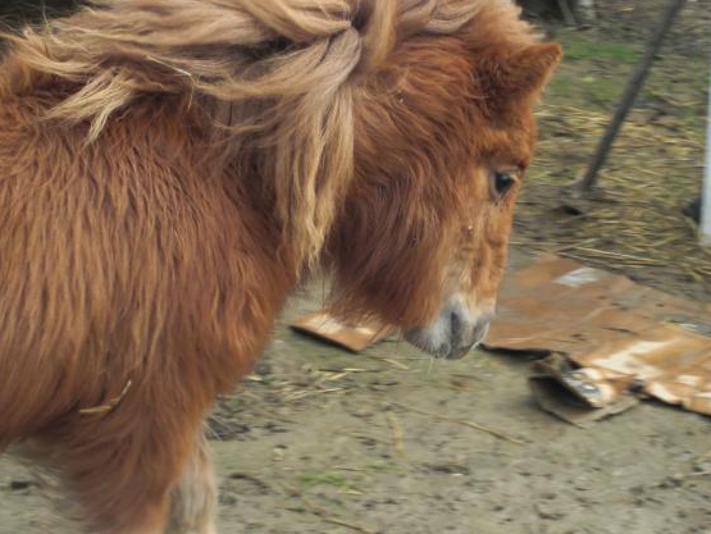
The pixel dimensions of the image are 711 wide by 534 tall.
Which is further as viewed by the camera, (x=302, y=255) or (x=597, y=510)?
(x=597, y=510)

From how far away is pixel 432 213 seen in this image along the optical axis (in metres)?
2.83

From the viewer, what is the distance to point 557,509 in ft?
11.8

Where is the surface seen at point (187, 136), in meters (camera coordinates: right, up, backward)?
(-0.36, 0.28, -2.65)

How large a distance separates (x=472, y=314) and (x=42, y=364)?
1089mm

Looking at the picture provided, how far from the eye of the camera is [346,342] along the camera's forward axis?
443 centimetres

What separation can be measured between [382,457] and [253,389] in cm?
58

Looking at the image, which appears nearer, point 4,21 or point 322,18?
point 322,18

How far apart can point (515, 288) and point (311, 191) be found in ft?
7.51

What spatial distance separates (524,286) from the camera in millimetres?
4808

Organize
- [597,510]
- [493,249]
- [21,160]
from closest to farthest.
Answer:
[21,160] → [493,249] → [597,510]

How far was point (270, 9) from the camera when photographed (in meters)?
2.65

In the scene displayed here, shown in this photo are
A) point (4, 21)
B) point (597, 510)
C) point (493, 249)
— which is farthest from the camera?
point (4, 21)

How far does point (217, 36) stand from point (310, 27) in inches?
7.9

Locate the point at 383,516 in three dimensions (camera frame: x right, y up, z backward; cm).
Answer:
(8, -71, -352)

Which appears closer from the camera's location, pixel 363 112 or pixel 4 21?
pixel 363 112

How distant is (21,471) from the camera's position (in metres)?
3.67

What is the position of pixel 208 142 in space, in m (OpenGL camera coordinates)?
(-0.32, 0.27, -2.65)

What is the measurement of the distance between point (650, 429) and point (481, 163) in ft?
4.89

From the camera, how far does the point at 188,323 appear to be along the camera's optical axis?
2552 mm

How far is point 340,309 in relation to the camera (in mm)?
3038

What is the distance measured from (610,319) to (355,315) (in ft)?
5.86

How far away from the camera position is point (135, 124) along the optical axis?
8.60ft
